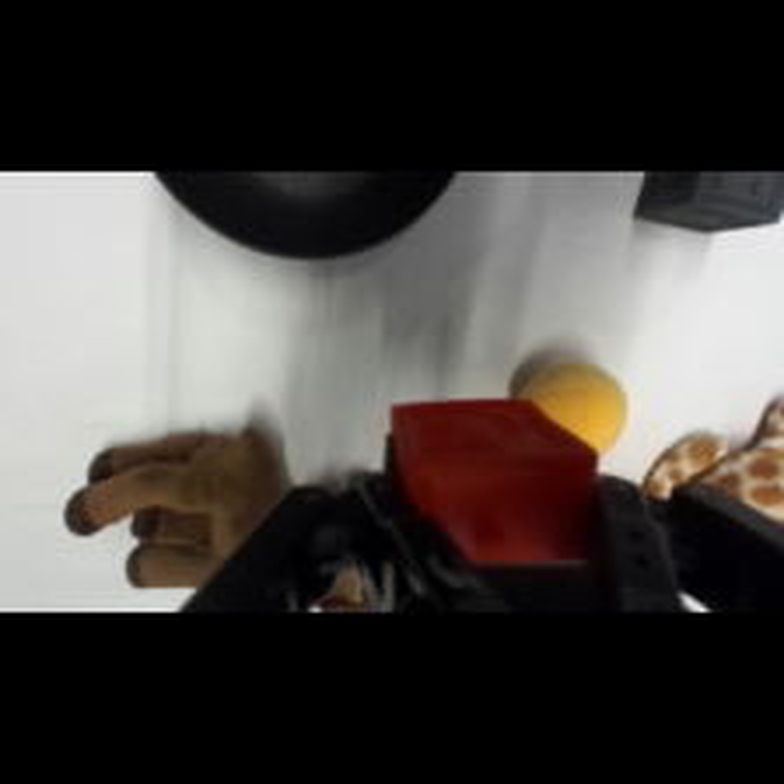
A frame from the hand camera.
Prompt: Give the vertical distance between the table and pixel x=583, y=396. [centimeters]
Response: 5.4 cm.

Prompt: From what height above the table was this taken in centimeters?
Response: 29.8 cm.

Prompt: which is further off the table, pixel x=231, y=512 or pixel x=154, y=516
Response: Pixel x=231, y=512.

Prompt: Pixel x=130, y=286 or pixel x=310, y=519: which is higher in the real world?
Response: Pixel x=310, y=519.

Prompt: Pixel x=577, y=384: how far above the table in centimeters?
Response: 4.9 cm.

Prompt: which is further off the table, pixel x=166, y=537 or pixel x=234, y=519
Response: Pixel x=234, y=519.

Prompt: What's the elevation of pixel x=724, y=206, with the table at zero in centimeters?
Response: 5.1 cm.

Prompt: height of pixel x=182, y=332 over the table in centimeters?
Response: 0.0 cm.

